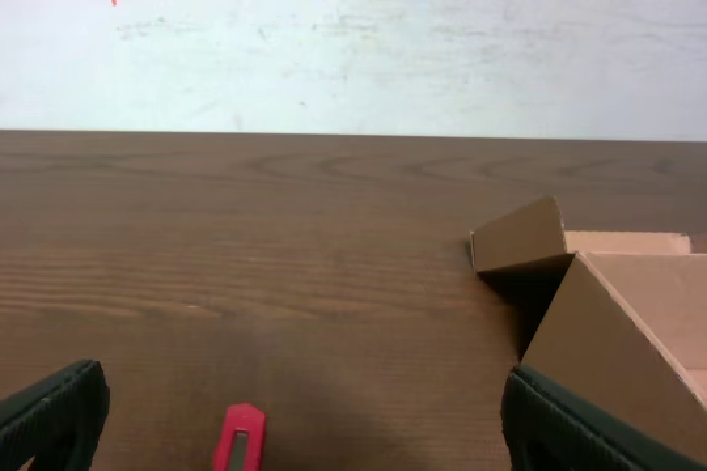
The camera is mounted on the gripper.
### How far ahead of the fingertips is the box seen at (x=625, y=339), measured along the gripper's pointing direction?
~9.0 cm

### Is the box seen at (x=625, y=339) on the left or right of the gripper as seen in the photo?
Right

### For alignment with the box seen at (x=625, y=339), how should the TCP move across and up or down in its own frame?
Right: 15.6 cm and down: 6.1 cm

